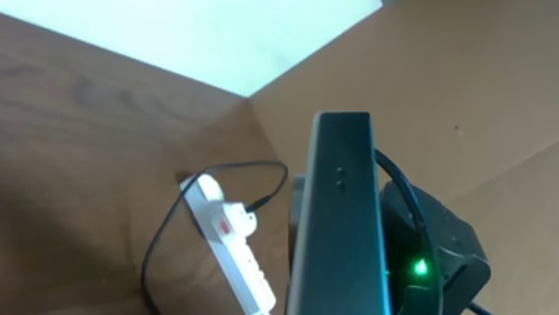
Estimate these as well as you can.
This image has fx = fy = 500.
### If you measured straight from the spot at pixel (44, 55) to the spot at pixel (183, 98) with a ruler, what would you get, in m?
0.285

### If you measured straight from the spot at pixel (163, 55) to the spot at pixel (333, 236) with a ruler, what would you get, in m?
0.784

### If you measured straight from the spot at pixel (555, 24) to the spot at pixel (42, 51) with a ruler, what would you get, in m?
0.861

### Give me the depth of the spot at pixel (22, 188). Give it in m.
0.472

### quick q: the spot at pixel (42, 51) farther from cam than the spot at pixel (163, 55)? Reply YES or NO.
NO

